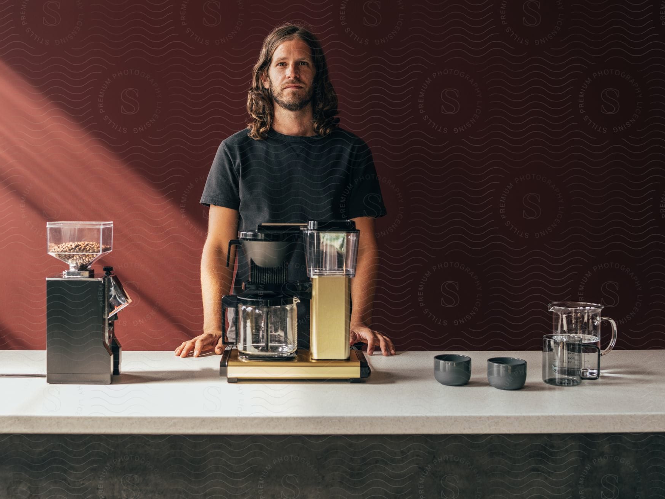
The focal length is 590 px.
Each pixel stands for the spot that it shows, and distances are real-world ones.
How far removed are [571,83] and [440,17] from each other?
0.81 metres

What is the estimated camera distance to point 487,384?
1.48 m

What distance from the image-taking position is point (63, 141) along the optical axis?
126 inches

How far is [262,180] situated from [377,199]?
0.48m

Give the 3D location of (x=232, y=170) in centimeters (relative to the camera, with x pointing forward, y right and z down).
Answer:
(240, -41, -32)

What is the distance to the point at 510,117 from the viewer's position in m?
3.21

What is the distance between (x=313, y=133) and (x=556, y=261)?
164 cm

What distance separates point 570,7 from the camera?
320 cm

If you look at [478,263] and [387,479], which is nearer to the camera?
[387,479]

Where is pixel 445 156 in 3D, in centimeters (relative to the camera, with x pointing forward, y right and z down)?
(321, 62, -51)

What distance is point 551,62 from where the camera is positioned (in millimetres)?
3203

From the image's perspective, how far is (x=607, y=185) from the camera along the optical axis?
3.26 metres

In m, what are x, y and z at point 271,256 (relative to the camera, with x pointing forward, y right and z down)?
(1.52, -0.16, 0.02)

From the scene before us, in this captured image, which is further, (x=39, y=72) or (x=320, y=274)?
(x=39, y=72)

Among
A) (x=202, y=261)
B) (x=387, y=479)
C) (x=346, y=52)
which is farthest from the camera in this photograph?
(x=346, y=52)

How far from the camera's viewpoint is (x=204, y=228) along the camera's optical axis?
10.6 ft

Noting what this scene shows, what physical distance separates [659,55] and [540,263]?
1.31 meters

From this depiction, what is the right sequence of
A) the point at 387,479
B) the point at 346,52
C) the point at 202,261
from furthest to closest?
the point at 346,52 → the point at 202,261 → the point at 387,479

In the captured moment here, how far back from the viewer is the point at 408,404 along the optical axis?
1305 millimetres

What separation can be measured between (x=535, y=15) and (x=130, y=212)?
2.45 metres

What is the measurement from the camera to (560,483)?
133cm

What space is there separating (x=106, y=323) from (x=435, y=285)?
2121 mm
